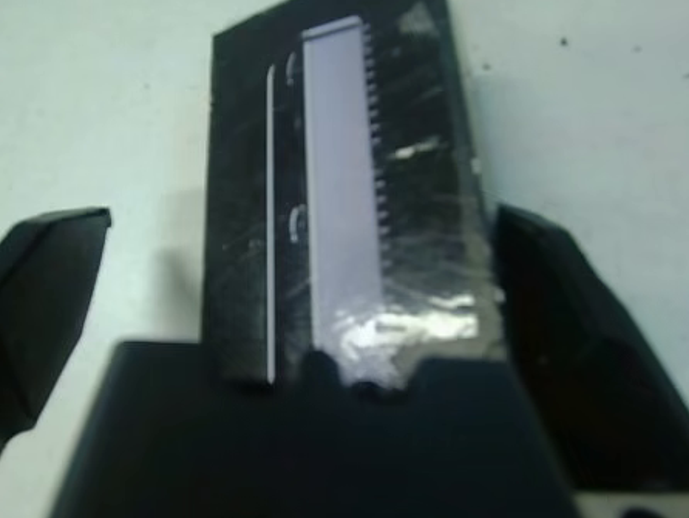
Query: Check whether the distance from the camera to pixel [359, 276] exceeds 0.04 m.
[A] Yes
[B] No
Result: A
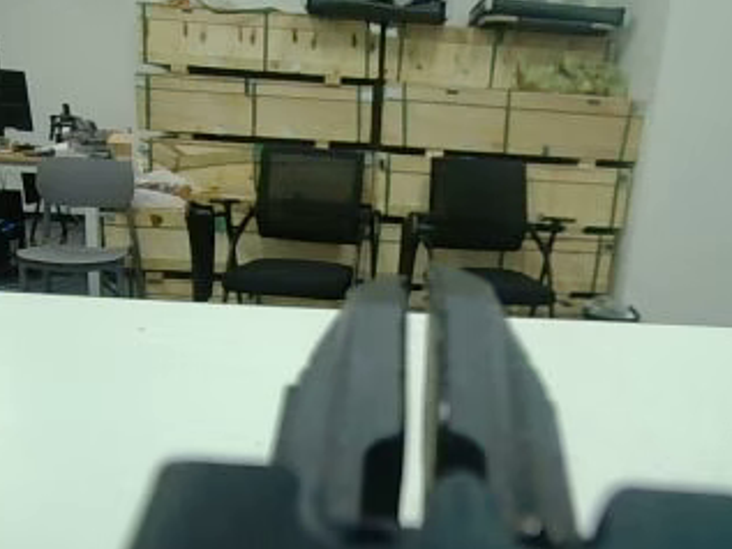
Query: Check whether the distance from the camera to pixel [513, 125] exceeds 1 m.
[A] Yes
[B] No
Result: A
